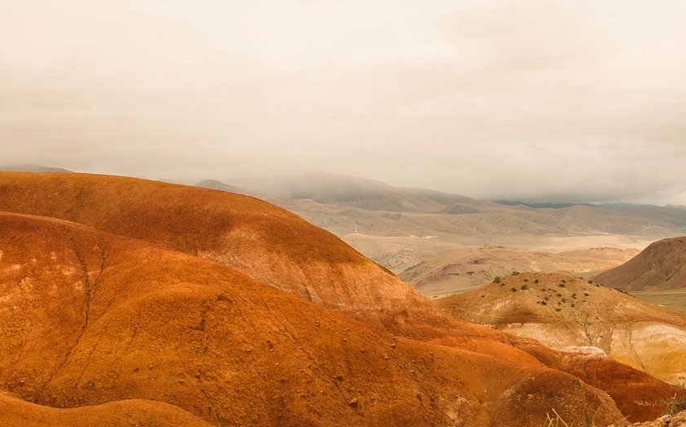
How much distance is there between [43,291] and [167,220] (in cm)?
1737

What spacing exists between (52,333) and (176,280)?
6061 millimetres

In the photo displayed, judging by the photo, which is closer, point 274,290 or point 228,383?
point 228,383

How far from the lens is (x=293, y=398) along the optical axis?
3284 centimetres

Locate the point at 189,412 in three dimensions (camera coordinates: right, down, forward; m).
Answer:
(-5.85, 7.60, 29.61)

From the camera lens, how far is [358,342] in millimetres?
37820

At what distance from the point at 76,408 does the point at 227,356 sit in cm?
689

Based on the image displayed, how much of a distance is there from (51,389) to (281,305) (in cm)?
1142

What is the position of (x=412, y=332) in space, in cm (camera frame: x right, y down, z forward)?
(427, 766, 5088)

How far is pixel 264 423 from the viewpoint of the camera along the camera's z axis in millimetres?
31615

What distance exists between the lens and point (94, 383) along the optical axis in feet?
103

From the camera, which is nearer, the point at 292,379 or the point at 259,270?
the point at 292,379

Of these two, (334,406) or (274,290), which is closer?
(334,406)

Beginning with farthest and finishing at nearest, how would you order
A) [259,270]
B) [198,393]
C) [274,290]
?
1. [259,270]
2. [274,290]
3. [198,393]

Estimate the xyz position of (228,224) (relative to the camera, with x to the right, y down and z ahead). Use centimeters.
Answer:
(-767, 92, 5303)

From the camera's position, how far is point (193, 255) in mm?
45297

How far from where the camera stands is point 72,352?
111 ft

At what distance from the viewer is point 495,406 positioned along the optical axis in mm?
38505

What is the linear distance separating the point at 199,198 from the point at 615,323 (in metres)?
37.9

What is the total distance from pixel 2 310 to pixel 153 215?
64.4 feet

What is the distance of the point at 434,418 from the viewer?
119 feet

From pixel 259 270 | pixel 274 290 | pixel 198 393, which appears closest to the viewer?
pixel 198 393

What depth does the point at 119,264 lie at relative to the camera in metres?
39.6
